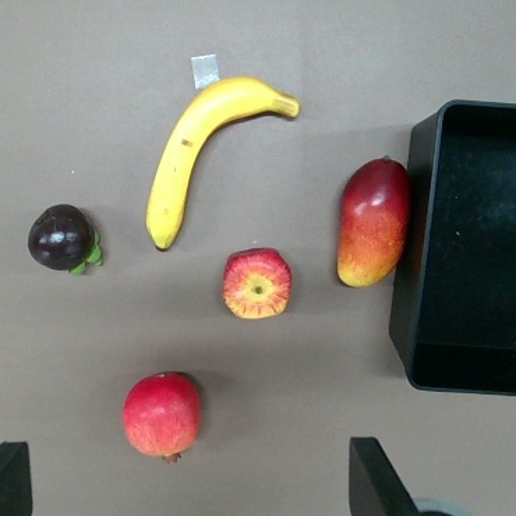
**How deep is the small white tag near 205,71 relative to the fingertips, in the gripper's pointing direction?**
15 in

